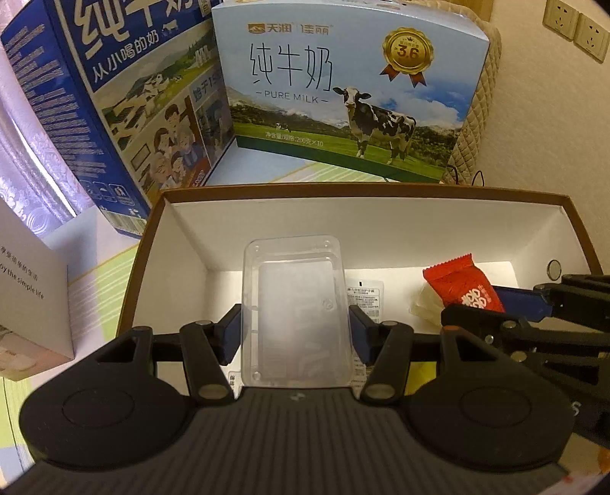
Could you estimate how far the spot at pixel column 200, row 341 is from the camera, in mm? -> About 87 mm from the camera.
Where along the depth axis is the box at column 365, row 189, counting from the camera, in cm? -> That's 17.5 cm.
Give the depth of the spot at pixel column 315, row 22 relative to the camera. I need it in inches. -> It's about 8.0 in away.
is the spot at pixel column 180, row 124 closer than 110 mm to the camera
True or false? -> false
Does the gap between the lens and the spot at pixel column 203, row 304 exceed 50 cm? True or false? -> false
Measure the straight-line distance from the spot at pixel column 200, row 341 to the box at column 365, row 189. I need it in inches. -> The distance is about 5.3 in.
